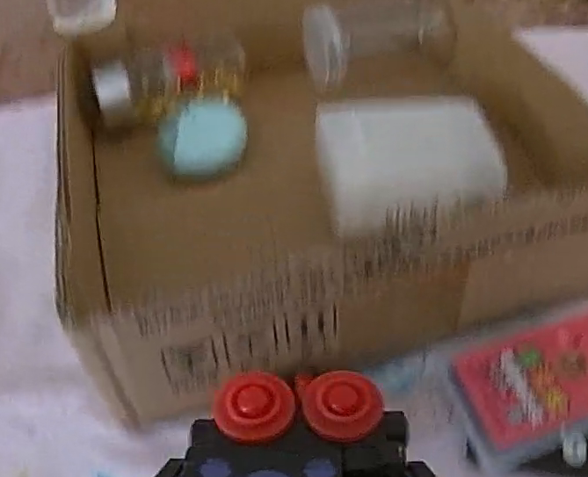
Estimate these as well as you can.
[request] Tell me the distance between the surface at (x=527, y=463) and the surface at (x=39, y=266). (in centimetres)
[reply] Around 26.1cm, point to point.
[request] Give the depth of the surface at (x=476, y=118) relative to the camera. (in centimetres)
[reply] Around 31.4cm.
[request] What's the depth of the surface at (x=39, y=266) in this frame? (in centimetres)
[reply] Roughly 33.4cm.
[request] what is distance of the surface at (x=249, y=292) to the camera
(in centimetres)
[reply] 22.4cm or so.
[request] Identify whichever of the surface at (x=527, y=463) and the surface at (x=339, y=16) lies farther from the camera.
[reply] It's the surface at (x=339, y=16).
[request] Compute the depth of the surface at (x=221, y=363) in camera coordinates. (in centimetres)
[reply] I'd say 24.5cm.
